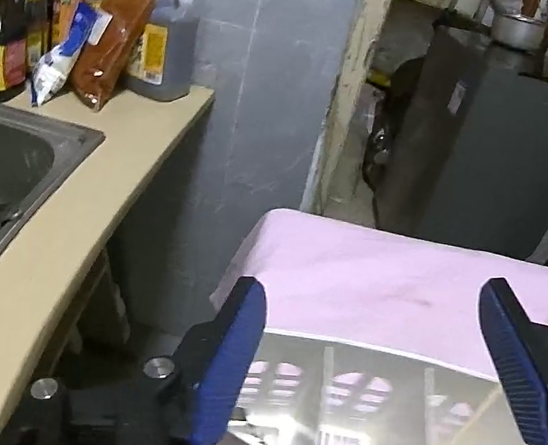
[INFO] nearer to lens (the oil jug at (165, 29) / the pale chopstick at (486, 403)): The pale chopstick.
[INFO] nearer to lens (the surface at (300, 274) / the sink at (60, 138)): The surface at (300, 274).
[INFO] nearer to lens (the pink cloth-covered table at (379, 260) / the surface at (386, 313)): The surface at (386, 313).
